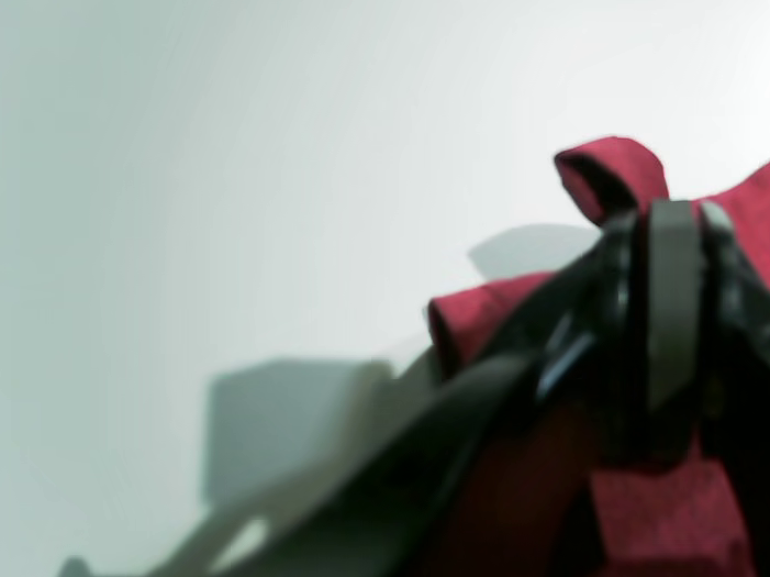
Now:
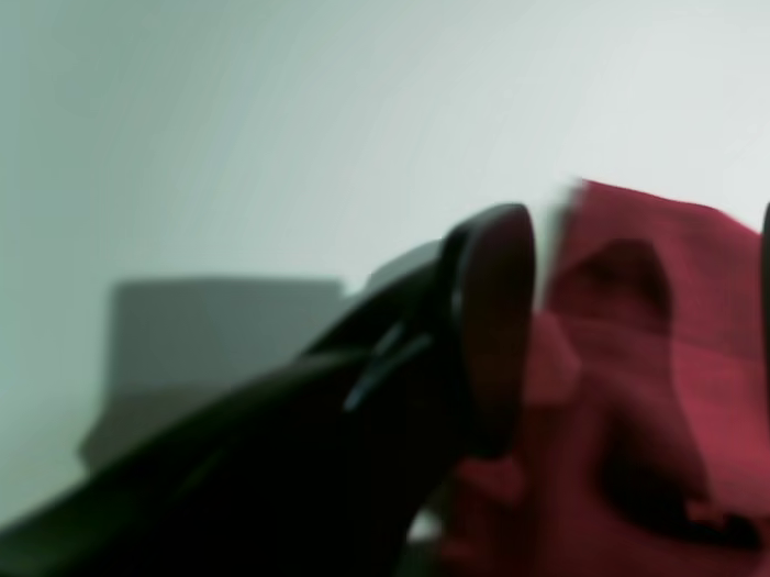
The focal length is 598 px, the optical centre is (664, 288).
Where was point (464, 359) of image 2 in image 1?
on the gripper
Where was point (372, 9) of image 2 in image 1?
[133, 318]
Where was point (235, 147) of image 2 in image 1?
[28, 546]
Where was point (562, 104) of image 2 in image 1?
[367, 336]
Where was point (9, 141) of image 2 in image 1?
out of view
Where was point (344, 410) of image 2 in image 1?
on the gripper
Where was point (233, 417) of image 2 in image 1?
on the gripper
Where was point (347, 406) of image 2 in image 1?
on the gripper
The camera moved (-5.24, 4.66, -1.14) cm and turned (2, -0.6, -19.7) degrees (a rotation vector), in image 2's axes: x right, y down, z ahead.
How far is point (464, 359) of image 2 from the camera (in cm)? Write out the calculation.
Match in image 1: it moves with the camera, so can't triangulate
Depth by eye: about 8.1 cm
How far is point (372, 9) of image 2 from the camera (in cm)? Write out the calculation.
Match in image 1: (133, 318)
Lens distortion: small
Without the rotation = (133, 318) rotated by (-2, 0.6, 19.7) degrees = (163, 160)
Disparity in x = 163 - 372 = -209 px
Pixels from centre = 163 - 664 = -501 px
Depth = (focal length * move right - pixels from centre * move ahead) / disparity = (598 * (-5.24) - (-501) * (-1.14)) / (-209) = (-3133.52 - 571.14) / (-209) = -3704.66 / (-209) = 17.7 cm
